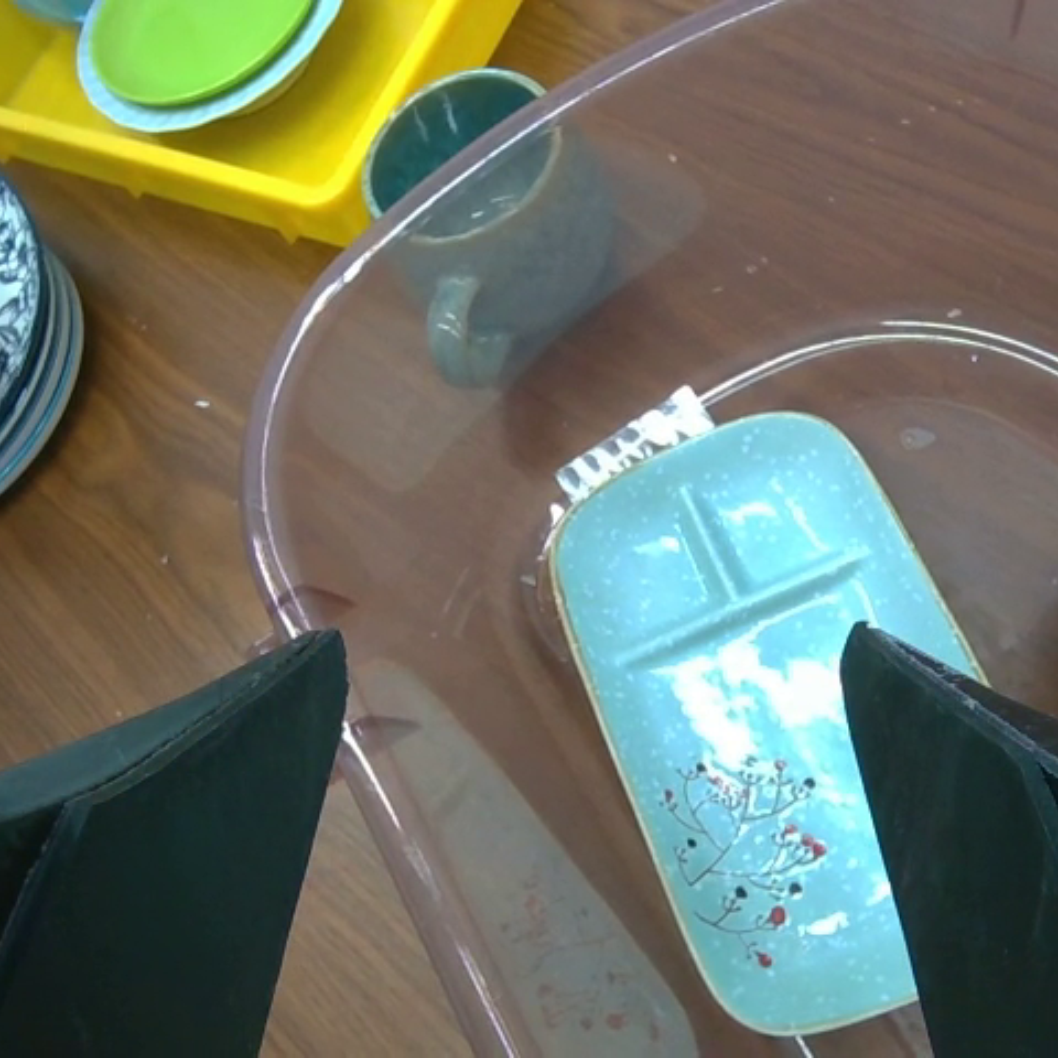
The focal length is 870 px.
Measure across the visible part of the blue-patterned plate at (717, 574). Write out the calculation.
Physical size ≈ 22.2 cm
Opposite edges: (687, 442), (909, 1001)
Size in pixels = sqrt((909 - 687)^2 + (1001 - 442)^2) = 601 px
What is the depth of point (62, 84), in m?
0.579
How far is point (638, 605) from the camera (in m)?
0.356
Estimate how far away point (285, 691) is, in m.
0.121
